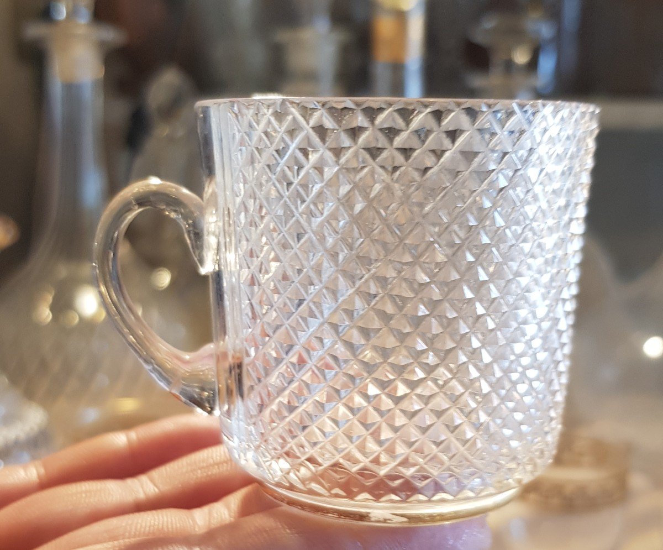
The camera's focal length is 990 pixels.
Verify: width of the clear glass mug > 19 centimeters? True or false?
False
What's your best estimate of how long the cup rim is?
7.0 centimeters
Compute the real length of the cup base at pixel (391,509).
4.7 centimeters
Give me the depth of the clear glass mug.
17.4 centimeters
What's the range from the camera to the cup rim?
16.9 centimeters
